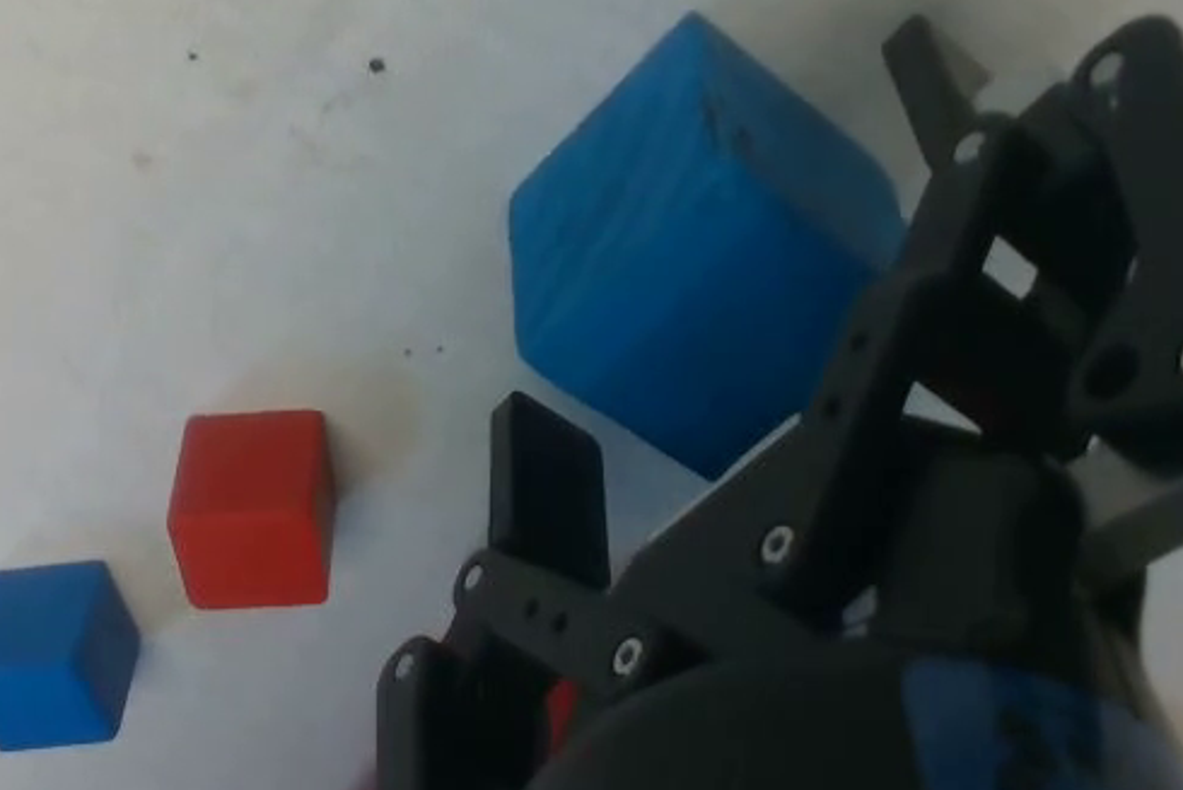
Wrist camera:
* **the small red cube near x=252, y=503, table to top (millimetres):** 30
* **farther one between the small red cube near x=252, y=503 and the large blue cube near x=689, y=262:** small red cube
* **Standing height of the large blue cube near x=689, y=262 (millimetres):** 49
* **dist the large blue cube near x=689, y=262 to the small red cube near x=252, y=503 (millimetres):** 108
